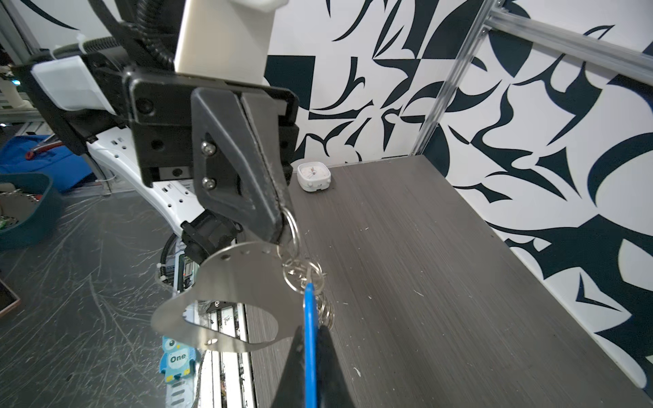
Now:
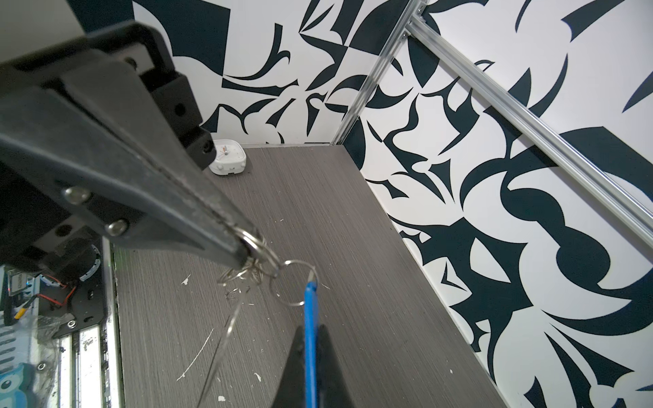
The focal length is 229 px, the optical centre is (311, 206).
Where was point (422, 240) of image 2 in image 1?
[539, 248]
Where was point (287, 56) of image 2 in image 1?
[362, 81]
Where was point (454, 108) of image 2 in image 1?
[562, 89]
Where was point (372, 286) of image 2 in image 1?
[475, 298]
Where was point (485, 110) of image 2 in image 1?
[610, 82]
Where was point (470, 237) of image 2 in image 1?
[615, 238]
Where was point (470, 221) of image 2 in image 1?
[610, 218]
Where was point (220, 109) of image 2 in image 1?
[307, 138]
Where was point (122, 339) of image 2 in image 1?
[248, 321]
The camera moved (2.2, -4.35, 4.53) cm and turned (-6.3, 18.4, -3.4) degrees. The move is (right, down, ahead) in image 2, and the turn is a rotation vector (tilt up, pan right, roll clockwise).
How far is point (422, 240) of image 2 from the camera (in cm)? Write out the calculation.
Same point in image 1: (539, 248)
Lens distortion: small
Without the rotation = (539, 248) rotated by (6.3, -18.4, 3.4) degrees = (422, 225)
Parallax in y = 225 − 240 = -15 px
Pixels from centre = 225 − 206 = 19 px
Depth = (focal length × move down − pixels from centre × move ahead) ÷ parallax = (229 × (-4.35) − 19 × 4.53) ÷ (-15) = (-996.15 − 86.07) ÷ (-15) = -1082.22 ÷ (-15) = 72.1 cm
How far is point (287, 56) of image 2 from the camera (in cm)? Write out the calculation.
Same point in image 1: (362, 81)
Lens distortion: small, but non-square pixels can throw off triangulation
Estimated depth ≈ 59.5 cm
